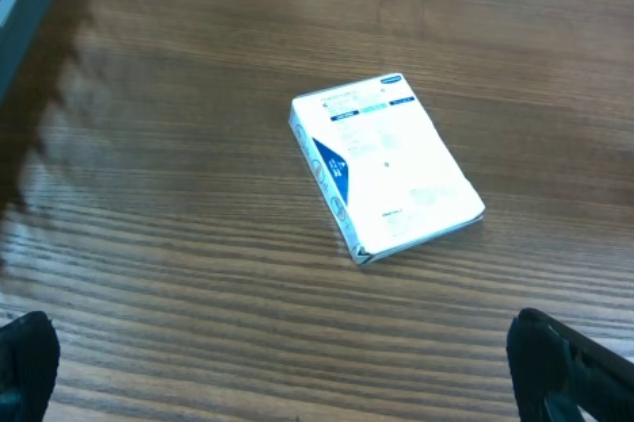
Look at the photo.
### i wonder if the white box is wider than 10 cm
no

